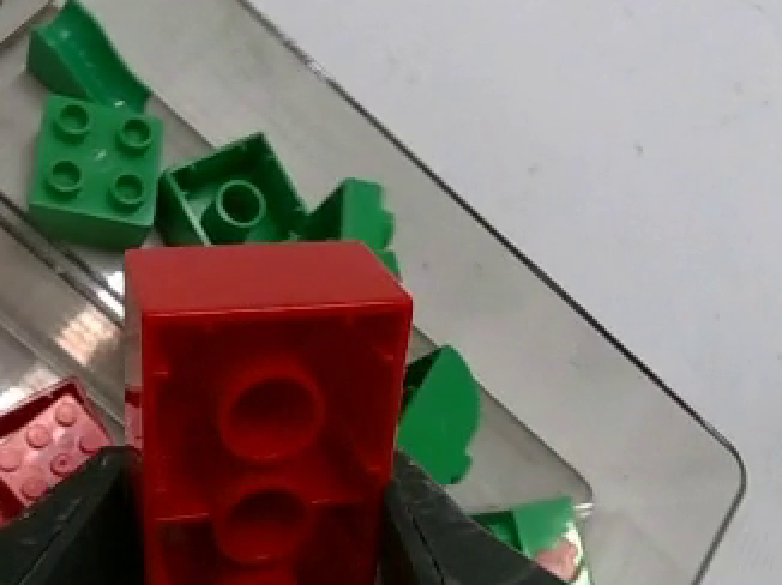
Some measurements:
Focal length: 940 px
Find the distance between the green brick at (356,212) and the camera. Tell me briefly.
About 20.8 centimeters.

For the log: distance between the green brick at (356,212) and the green lego at (99,152)? Tell me briefly.
Around 7.3 centimeters, point to point.

To grasp the green lego at (99,152), what opening width is needed? Tell me briefly.
Just about 3.0 centimeters.

